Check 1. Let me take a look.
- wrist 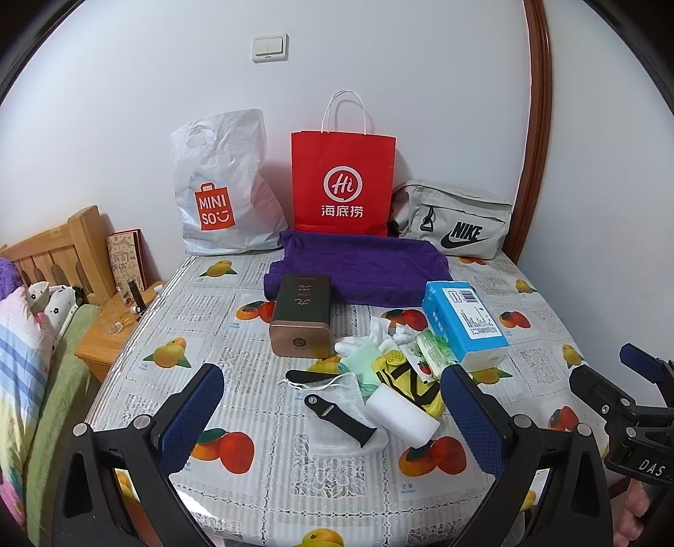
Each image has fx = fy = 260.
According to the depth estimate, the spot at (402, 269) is 54.9cm from the camera.
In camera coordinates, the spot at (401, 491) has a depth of 20.7cm.
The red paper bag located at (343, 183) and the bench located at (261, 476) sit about 55.0cm from each other.
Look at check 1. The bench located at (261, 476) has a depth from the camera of 21.8cm.
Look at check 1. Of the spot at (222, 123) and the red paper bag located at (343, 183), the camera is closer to the spot at (222, 123).
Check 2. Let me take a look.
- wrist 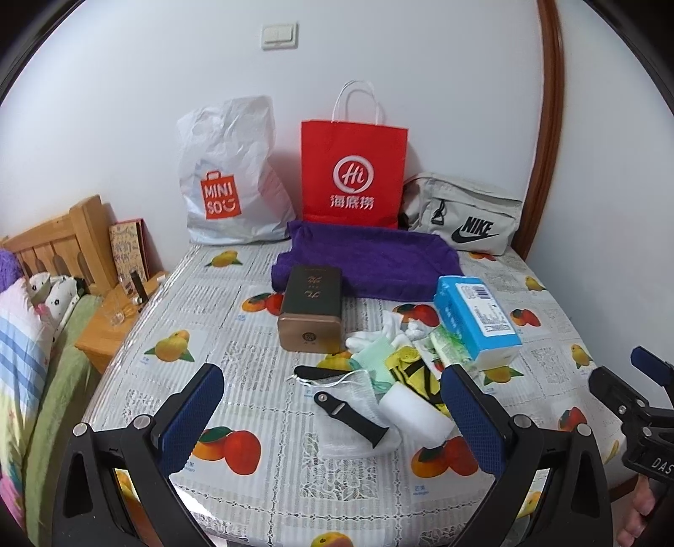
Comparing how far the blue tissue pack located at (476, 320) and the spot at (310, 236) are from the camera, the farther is the spot at (310, 236).
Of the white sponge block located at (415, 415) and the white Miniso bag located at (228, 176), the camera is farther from the white Miniso bag.
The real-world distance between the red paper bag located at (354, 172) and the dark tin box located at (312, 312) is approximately 34.9cm.
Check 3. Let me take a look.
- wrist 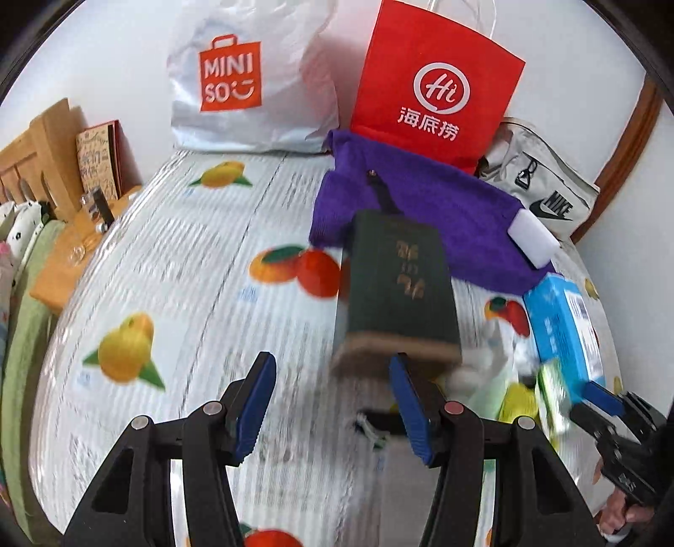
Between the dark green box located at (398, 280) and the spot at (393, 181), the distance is 23.6cm.
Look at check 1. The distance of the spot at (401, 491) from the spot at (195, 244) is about 62.3cm.
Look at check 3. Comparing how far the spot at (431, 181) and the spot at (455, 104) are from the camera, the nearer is the spot at (455, 104).
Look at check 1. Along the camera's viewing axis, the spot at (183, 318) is 39.9cm out.
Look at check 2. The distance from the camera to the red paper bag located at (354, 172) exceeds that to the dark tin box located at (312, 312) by 19.5cm.
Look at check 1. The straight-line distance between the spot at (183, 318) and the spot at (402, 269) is 45.0cm.
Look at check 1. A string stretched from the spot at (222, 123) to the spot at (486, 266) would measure 69.7cm.
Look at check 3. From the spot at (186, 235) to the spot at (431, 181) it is 35.1cm.
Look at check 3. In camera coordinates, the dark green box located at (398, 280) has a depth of 16.6cm.
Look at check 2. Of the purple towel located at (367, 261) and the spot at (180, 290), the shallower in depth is the spot at (180, 290).
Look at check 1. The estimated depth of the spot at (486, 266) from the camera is 59.7cm.
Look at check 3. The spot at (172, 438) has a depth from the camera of 6.2cm.
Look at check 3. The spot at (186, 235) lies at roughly 22.8cm from the camera.
